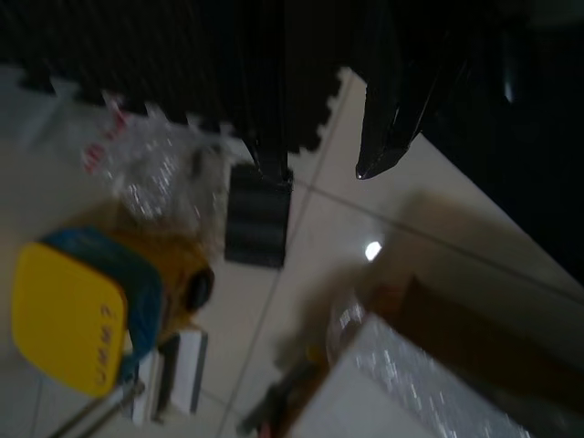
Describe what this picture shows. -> A dim, blurry view past dark gripper fingers shows a pale tiled floor with black mats, a yellow-lidded container, clear plastic packaging and boxes.
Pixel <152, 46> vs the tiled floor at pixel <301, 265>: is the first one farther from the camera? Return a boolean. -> false
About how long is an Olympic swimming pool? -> An Olympic swimming pool is 50 metres long.
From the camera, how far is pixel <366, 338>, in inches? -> about 13.8 inches
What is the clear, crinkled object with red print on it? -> a plastic bag
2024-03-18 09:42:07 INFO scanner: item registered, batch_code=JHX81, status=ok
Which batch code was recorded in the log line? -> The recorded batch code was JHX81.
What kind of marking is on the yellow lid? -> dark handwritten-looking letters
